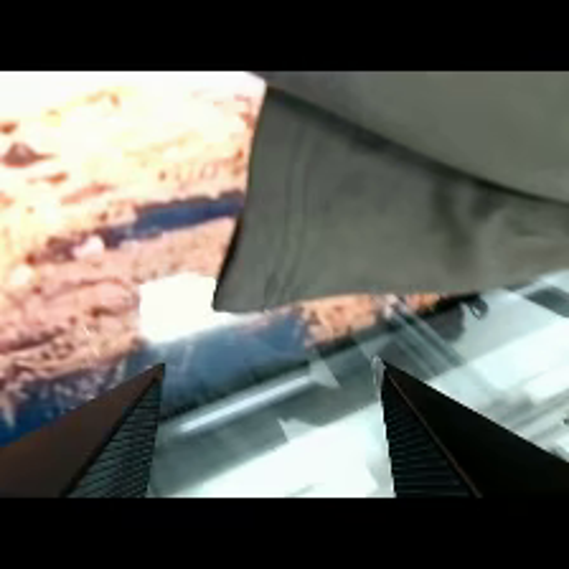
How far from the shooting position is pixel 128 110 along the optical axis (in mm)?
150

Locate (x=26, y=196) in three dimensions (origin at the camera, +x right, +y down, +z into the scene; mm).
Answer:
(-59, -24, 151)

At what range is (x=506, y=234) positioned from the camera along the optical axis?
0.268 meters

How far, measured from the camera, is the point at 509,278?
11.40 inches

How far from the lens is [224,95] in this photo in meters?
0.161

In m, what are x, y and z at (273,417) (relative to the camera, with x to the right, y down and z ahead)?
(0.003, 0.052, 0.257)

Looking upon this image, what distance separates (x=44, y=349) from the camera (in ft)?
0.595

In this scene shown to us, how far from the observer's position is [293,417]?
264 mm

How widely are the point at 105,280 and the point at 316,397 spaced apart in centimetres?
12.1

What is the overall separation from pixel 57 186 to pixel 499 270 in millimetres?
206

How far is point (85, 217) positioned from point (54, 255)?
0.014 m

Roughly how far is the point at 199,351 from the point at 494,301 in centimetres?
15.7

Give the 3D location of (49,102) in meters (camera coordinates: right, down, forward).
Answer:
(-0.050, -0.044, 0.140)

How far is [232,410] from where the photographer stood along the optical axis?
9.53 inches

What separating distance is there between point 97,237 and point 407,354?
0.167m

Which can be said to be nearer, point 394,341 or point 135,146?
point 135,146

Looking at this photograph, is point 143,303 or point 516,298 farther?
point 516,298

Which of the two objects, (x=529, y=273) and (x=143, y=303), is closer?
(x=143, y=303)

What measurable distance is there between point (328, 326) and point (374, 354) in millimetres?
37

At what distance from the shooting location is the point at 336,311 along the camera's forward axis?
0.792 feet

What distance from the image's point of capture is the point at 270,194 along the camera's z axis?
0.190m
